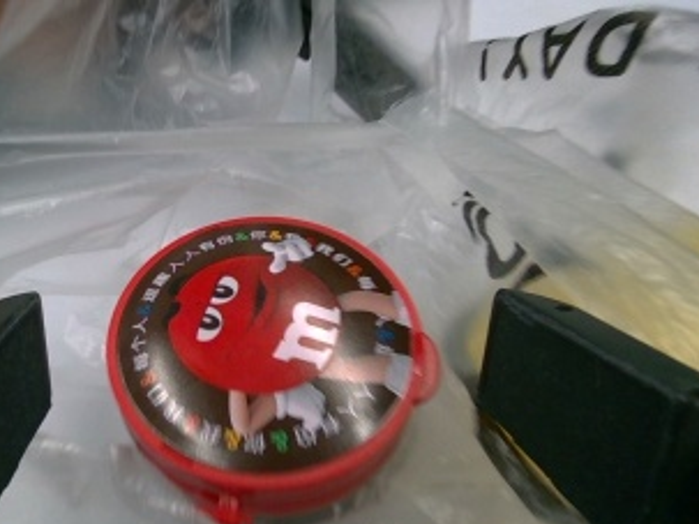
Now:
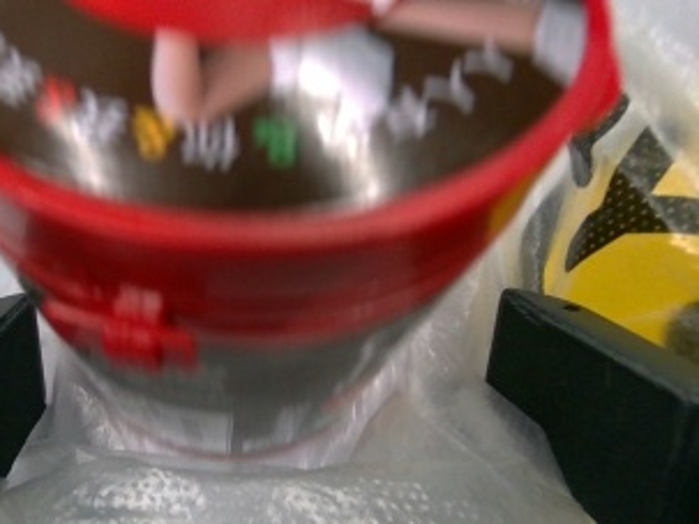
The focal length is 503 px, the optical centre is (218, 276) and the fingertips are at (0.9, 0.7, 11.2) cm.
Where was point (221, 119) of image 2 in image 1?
[257, 432]
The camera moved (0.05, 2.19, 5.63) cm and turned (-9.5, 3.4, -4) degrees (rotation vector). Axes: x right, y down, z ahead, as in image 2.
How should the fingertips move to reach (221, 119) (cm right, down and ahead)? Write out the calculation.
In image 1: (257, 432)
Lens distortion: small
Without the rotation = (257, 432) rotated by (9.5, -3.4, 4) degrees = (218, 345)
Disparity in y = 345 - 119 = 226 px
Pixels from centre = 345 - 276 = 69 px
Depth = (focal length · move down - pixels from centre · move ahead) / disparity = (503 · 2.19 - 69 · 5.63) / 226 = (1101.57 - 388.47) / 226 = 713.1 / 226 = 3.2 cm
Right of the camera = (x - centre x) · depth / focal length = (221 - 218) · 3.2 / 503 = 0.0 cm
Down from the camera = (y - centre y) · depth / focal length = (119 - 276) · 3.2 / 503 = -1.0 cm
From the fingertips = (right, down, depth) - fingertips = (0.0, -1.0, 3.2) - (0.9, 0.7, 11.2) = (-0.9, -1.7, -8.0) cm
Would closing now pinch that exact spot? no
